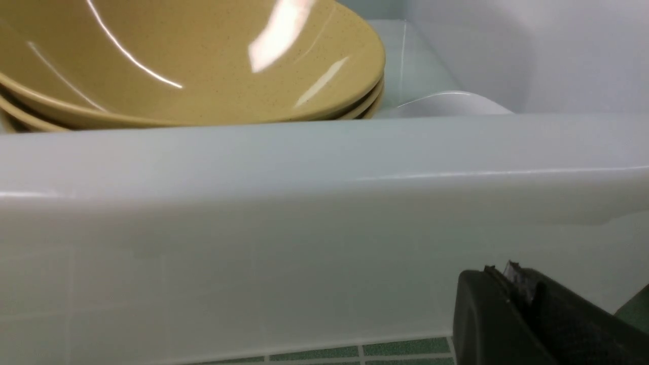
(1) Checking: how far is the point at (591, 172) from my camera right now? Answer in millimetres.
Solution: Looks like 132 mm.
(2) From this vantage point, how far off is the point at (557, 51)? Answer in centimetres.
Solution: Roughly 32.9 cm from the viewpoint.
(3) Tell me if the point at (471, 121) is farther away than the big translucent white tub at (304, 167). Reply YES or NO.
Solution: YES
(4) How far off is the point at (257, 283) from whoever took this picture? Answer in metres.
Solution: 0.152 m or so.
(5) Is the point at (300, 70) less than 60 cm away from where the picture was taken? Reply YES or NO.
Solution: YES
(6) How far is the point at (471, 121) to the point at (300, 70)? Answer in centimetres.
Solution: About 20.9 cm, straight-line.
